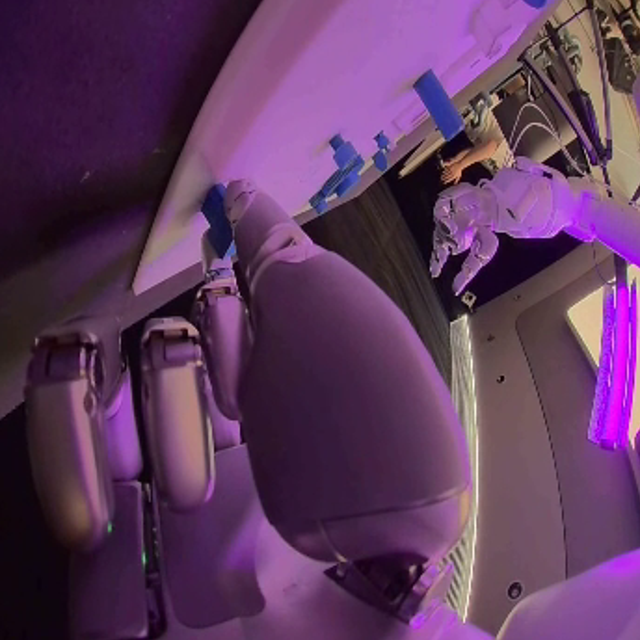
Can you tell me which is farther away, the spot at [501, 360] or the spot at [360, 106]? Answer: the spot at [501, 360]
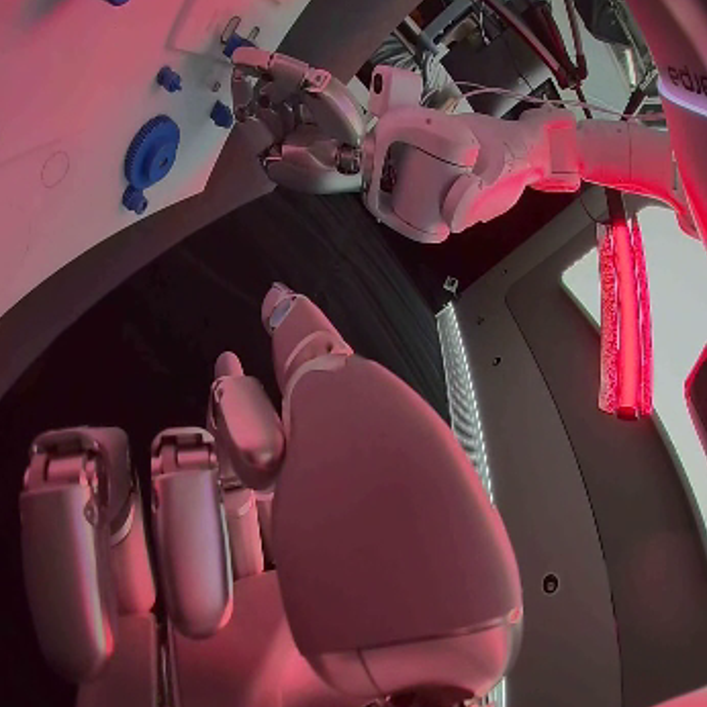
Can you tell me which is farther away, the spot at [520, 291] or the spot at [184, 168]? Answer: the spot at [520, 291]
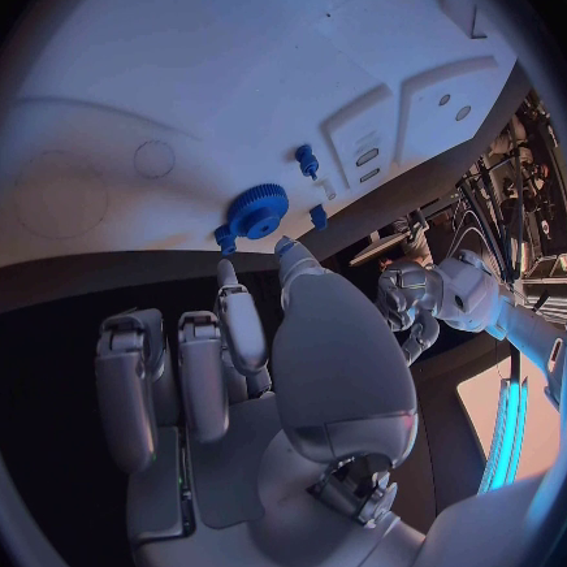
Can you tell me which is farther away, the spot at [130, 190] or the spot at [174, 243]? Answer: the spot at [174, 243]
